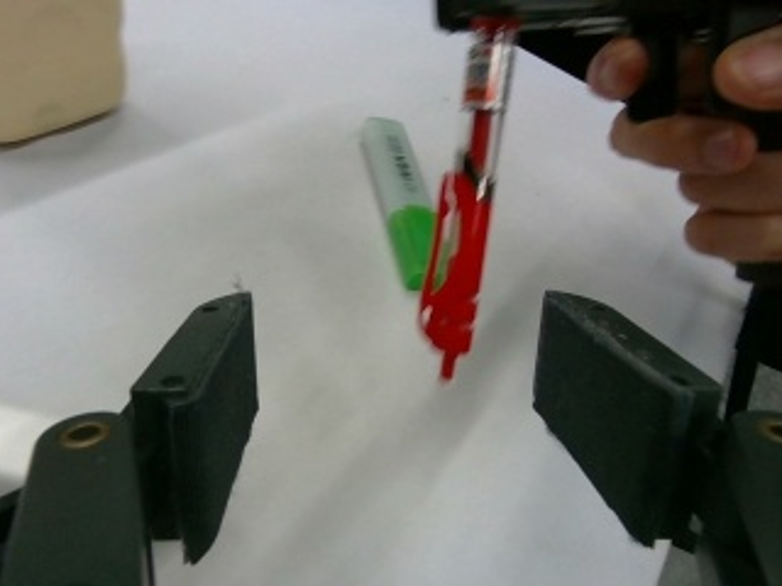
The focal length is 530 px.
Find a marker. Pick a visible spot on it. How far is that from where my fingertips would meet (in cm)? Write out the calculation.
Where the fingertips would meet: at (399, 328), depth ≈ 11.4 cm
Marker: at (406, 206), depth ≈ 25.1 cm
Forward = object depth − fingertip depth = 25.1 − 11.4 = 13.7 cm
Right of the fingertips ≈ 1.5 cm
Down from the fingertips ≈ -4.9 cm
Total distance = √(forward² + right² + down²) = √(13.7² + 1.5² + (-4.9)²) = 14.6 cm
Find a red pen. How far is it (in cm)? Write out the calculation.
Location: (445, 301)
Edges: (440, 193), (488, 200)
Size in the image = √((488 − 440)² + (200 − 193)²) = 49 px
Actual size ≈ 1.3 cm
Depth = focal length × actual size / size in the image = 530 × 1.3 / 49 = 14.1 cm
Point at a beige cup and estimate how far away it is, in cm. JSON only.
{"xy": [6, 67], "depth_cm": 20.3}
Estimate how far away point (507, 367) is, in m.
0.221
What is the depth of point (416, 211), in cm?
24.9
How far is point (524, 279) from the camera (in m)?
0.261
